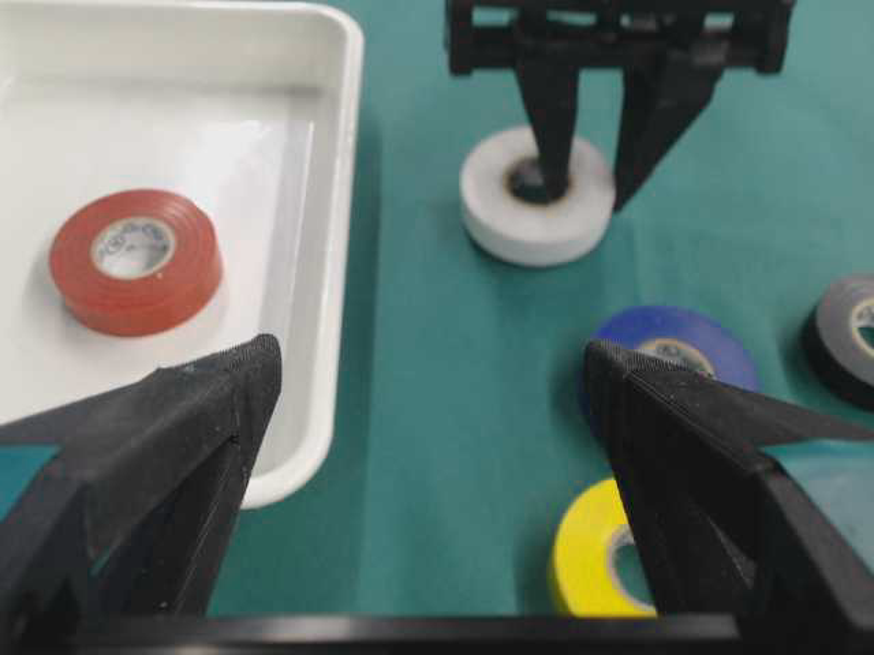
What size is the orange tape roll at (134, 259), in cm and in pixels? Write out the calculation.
Physical size ≈ 7.2 cm
Opposite edges: (55, 283), (217, 243)
Size in pixels = √((217 - 55)² + (283 - 243)²) = 167 px
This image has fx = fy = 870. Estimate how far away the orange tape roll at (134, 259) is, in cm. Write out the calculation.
Depth = focal length × physical size / size in pixels = 870 × 7.2 / 167 = 37.5 cm
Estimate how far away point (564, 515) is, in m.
0.350
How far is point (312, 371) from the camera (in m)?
0.340
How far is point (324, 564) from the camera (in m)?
0.334
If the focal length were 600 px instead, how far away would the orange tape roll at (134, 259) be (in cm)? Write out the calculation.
Depth = focal length × physical size / size in pixels = 600 × 7.2 / 167 = 25.9 cm
